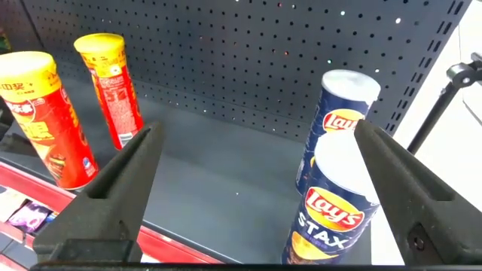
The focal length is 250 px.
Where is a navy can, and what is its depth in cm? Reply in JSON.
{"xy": [339, 205], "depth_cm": 18.7}
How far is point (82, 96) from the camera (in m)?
0.640
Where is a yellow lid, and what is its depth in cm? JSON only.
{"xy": [99, 42], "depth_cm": 36.4}
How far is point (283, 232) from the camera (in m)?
0.362
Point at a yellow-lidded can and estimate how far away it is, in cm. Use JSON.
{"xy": [32, 91], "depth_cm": 29.0}
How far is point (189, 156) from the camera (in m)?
0.481
